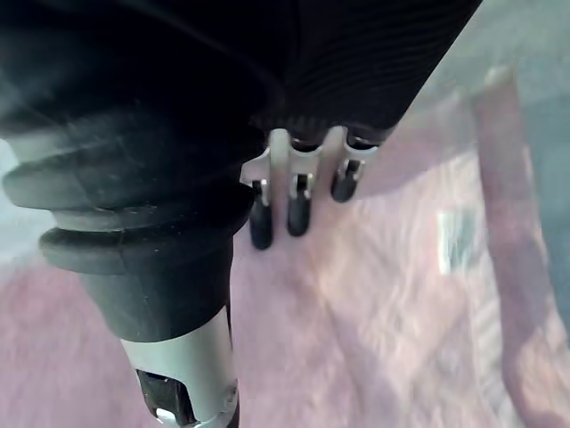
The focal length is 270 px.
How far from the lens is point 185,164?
1.99 inches

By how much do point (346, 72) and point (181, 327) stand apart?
2.86 inches

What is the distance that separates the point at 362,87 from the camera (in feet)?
0.233

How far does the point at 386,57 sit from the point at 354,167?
0.081 metres

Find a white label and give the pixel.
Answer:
[454, 241]

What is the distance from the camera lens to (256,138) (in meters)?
0.061

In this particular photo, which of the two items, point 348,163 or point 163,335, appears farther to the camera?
point 348,163

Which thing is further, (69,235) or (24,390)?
(24,390)

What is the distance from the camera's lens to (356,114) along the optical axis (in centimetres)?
8.2

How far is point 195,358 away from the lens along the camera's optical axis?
7.0 centimetres

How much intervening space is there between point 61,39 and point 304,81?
0.046m

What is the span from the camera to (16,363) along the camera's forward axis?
0.463 feet

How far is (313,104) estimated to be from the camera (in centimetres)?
7.3

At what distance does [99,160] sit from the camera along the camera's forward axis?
0.046 meters

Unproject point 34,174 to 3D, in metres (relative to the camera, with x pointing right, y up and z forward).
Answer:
(-0.043, 0.009, 0.047)

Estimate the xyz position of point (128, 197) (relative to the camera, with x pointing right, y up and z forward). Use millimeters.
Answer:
(-27, 5, 49)

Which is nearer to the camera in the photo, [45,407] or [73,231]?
[73,231]
